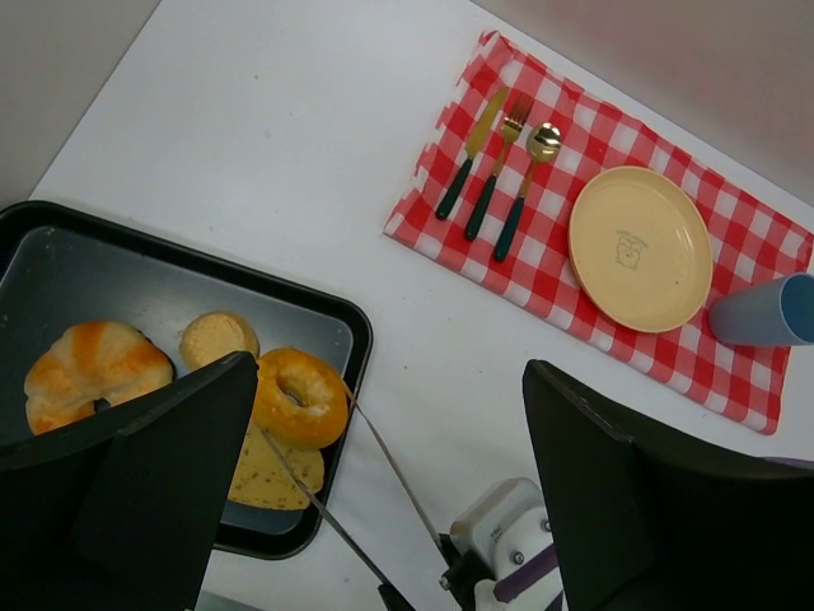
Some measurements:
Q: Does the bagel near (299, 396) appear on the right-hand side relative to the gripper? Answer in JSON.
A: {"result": false}
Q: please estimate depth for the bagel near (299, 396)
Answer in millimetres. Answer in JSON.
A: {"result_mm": 449}
